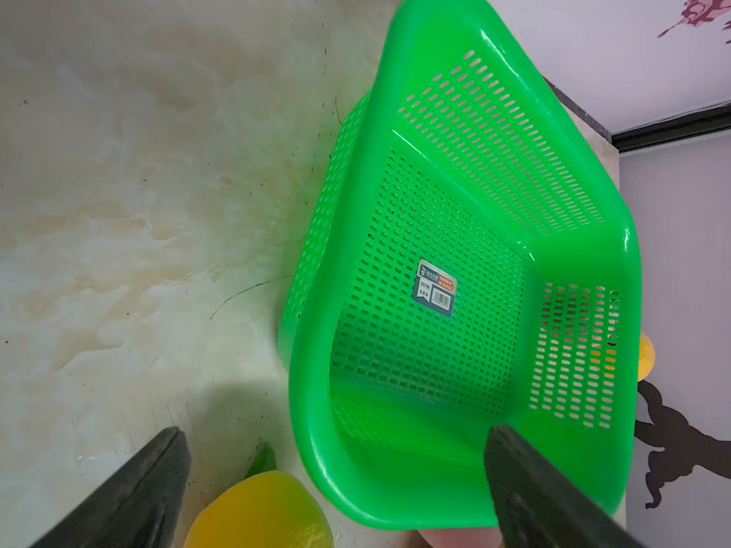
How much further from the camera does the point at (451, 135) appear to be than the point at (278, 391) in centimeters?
~6.8 cm

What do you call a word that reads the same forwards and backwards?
A palindrome

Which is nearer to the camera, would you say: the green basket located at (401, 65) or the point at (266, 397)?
the green basket located at (401, 65)

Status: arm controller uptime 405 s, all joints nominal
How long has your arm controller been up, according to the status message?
405 s

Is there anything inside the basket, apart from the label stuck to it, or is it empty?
It's empty

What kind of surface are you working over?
A pale, marble-patterned surface

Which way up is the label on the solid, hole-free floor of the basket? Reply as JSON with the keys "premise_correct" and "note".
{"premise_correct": false, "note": "The basket isn't solid; its floor is perforated with many small holes."}

